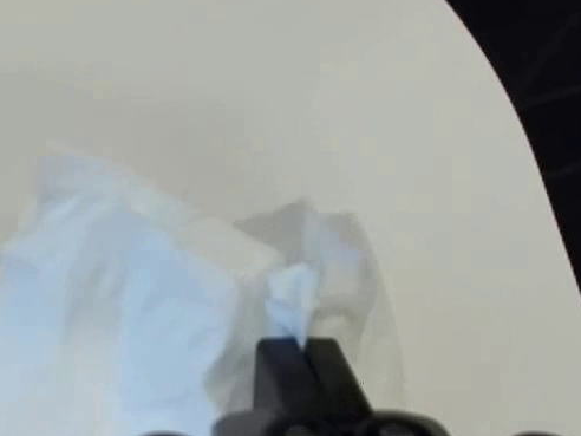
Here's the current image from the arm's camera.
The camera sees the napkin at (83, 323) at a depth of 188 mm.
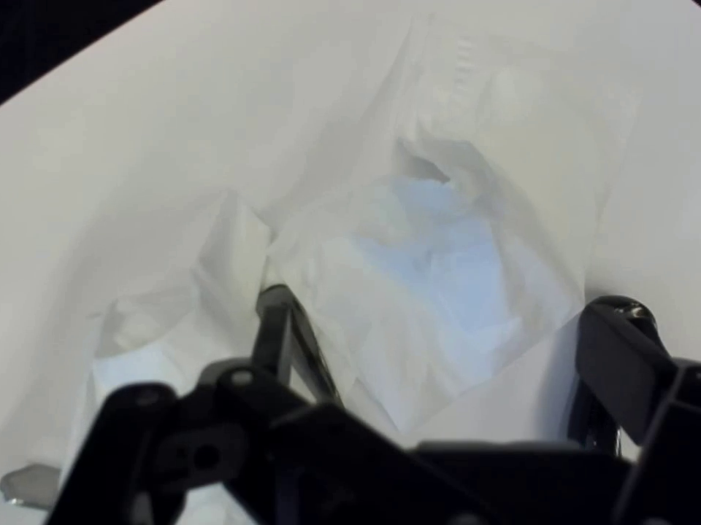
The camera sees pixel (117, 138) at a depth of 215 mm.
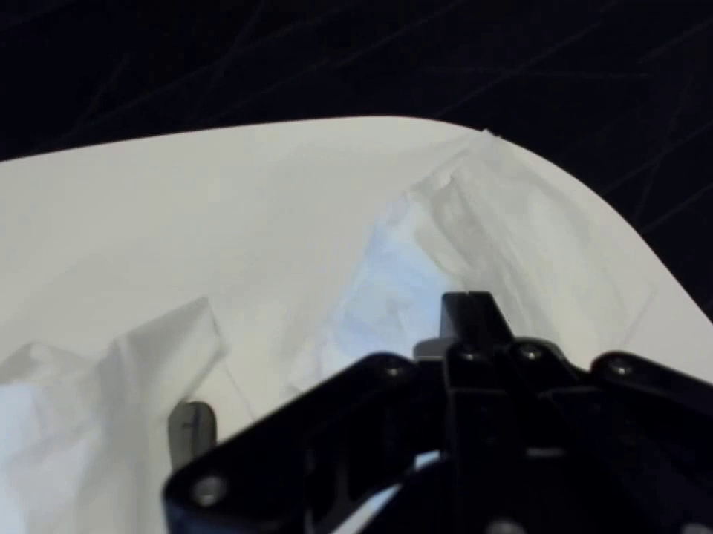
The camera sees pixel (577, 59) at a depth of 1193 mm.
